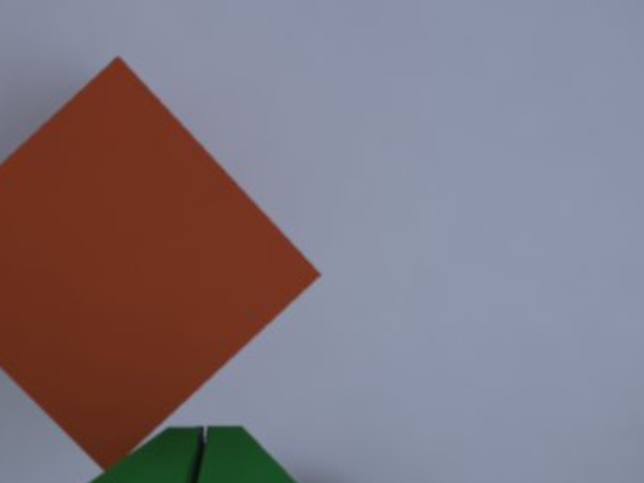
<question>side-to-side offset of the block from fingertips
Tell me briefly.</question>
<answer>Close to 1.9 cm to the left.</answer>
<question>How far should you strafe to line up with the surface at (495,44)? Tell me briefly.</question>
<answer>Best guess: 8.4 cm to the right.</answer>
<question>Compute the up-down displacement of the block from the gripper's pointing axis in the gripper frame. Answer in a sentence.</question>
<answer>I'd say 4.2 cm up.</answer>
